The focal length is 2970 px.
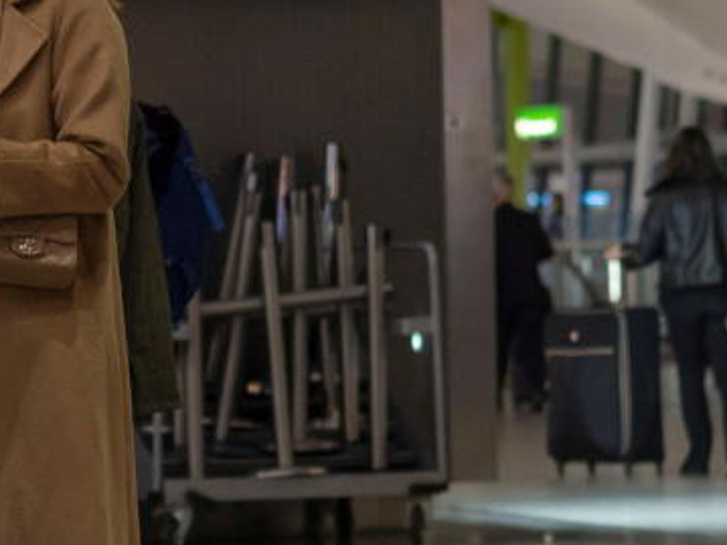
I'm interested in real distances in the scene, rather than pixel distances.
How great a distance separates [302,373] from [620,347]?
4836 millimetres

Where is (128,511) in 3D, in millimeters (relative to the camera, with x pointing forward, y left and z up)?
(4881, 388, -394)

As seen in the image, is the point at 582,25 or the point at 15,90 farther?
the point at 582,25

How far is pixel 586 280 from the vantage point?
2737 centimetres

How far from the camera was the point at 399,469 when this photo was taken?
36.6 ft

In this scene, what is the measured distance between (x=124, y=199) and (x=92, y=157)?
580 mm

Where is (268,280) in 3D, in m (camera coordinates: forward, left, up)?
(10.82, 0.35, -0.03)

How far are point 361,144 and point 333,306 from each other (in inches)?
38.4

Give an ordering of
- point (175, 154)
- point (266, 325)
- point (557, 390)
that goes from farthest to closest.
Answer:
1. point (557, 390)
2. point (266, 325)
3. point (175, 154)

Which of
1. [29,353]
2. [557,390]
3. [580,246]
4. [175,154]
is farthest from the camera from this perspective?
[580,246]

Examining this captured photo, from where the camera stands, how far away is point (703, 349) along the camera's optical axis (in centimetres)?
1570

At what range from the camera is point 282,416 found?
10870 millimetres

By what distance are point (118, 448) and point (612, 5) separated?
18.4 meters

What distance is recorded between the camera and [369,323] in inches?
431

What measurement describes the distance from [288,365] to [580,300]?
61.6 feet

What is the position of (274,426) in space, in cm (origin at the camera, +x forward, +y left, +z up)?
(1105, 33, -57)

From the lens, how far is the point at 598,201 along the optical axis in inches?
1632

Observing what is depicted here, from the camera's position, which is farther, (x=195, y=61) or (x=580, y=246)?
(x=580, y=246)

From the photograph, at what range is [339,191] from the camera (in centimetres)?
1118

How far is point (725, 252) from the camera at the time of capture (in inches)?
606

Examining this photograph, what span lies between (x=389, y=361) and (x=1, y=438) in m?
7.28

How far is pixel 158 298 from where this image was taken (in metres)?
5.30

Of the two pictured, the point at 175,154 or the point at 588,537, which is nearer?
the point at 175,154
